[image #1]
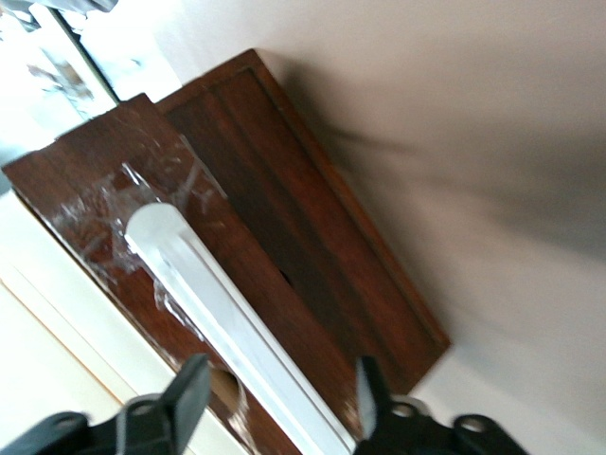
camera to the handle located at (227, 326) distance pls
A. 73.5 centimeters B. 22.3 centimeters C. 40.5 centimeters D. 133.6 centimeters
B
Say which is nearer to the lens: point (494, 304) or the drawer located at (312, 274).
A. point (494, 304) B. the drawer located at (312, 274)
A
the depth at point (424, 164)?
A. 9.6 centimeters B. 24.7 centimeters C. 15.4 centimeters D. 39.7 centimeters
B
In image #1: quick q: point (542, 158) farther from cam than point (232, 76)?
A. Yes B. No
B
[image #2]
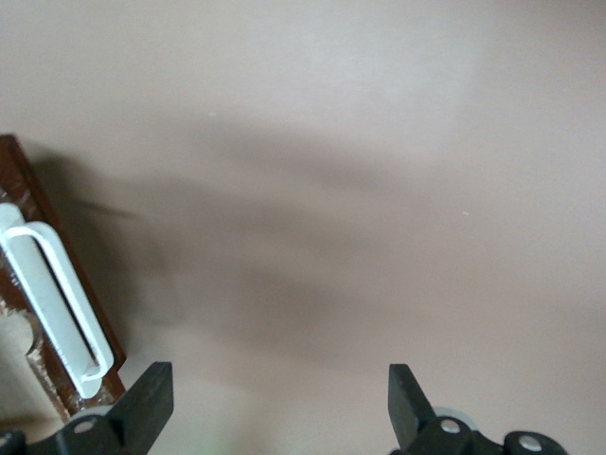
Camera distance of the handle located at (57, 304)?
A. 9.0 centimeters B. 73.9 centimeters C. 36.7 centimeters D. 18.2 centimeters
C
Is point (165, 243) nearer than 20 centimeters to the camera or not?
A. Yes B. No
B
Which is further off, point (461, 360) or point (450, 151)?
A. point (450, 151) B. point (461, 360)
B
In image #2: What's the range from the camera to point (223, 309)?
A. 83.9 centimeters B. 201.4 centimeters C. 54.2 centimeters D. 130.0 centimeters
C
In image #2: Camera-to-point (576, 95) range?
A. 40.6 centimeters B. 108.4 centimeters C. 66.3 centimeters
A
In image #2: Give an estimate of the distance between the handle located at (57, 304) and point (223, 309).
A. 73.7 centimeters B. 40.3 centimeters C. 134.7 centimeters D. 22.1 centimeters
D
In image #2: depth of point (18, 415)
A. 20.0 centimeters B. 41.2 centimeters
B
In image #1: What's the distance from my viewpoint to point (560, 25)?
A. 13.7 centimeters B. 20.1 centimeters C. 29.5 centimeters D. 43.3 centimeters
A
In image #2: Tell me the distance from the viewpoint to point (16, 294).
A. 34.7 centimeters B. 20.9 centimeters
A
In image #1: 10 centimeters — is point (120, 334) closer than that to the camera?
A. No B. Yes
A
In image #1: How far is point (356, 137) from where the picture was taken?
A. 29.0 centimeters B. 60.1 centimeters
A
